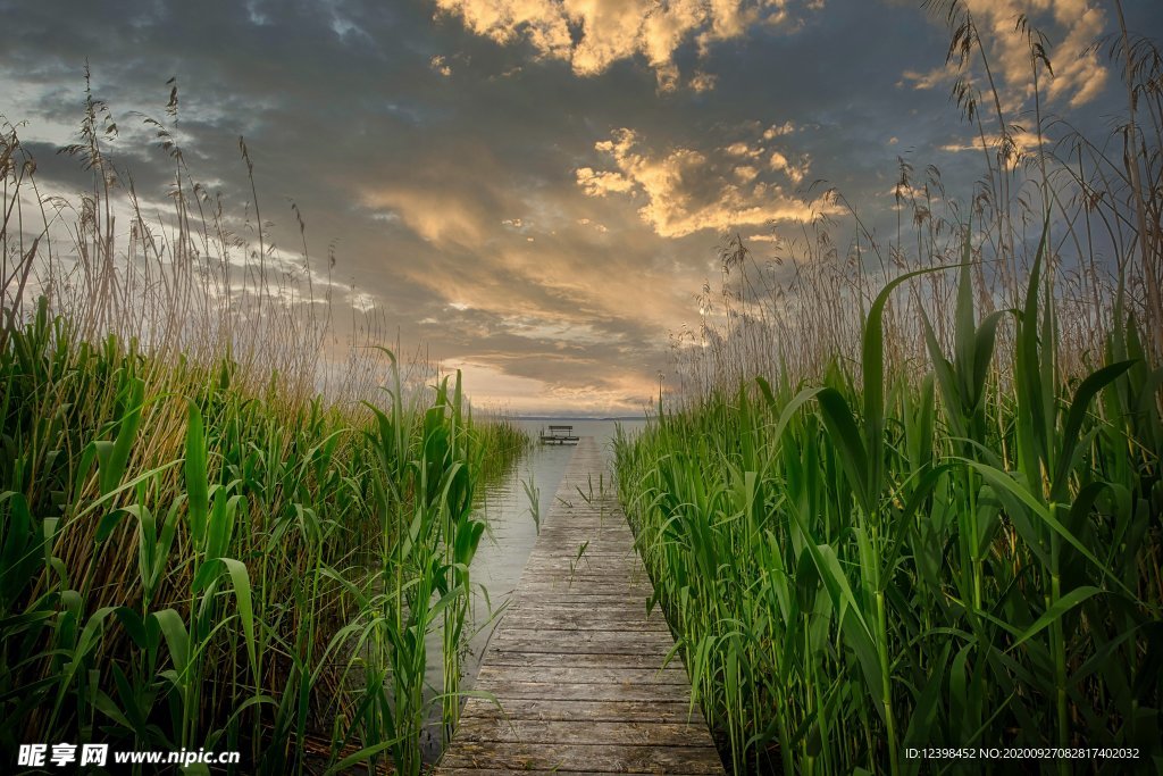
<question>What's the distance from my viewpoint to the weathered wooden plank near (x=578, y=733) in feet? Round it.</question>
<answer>10</answer>
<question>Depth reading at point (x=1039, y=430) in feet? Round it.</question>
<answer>7</answer>
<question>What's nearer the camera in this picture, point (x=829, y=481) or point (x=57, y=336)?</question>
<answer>point (x=829, y=481)</answer>
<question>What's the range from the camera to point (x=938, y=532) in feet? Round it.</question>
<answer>8</answer>
